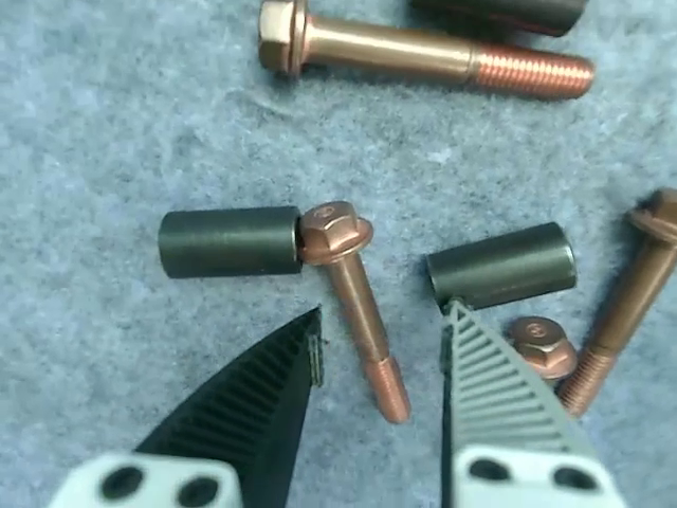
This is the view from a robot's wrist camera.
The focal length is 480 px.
Q: Please estimate how far the bolt at (355, 291) lies from point (125, 306). (in millimeters)
A: Around 68 mm
Q: Point (316, 89) to point (202, 324), how far, in millimeters?
A: Around 75 mm
Q: How far back from the lens is the bolt at (355, 291), in millimeters?
A: Around 125 mm
Q: Need depth of point (545, 434) from the camera. (in millimeters)
A: Around 81 mm
Q: From the camera, how far is point (316, 89), in millimeters?
A: Around 117 mm
Q: Is point (202, 324) in excess of 68 mm from the lens? Return a boolean.
A: True
